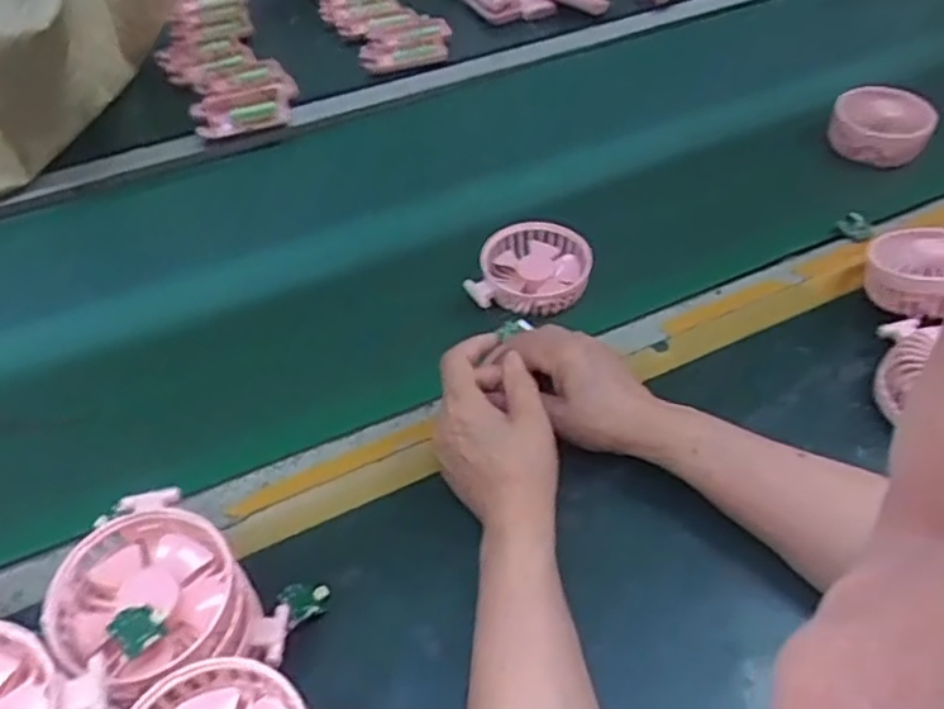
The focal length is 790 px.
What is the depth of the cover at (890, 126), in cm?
77.6
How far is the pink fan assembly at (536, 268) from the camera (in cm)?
66.4
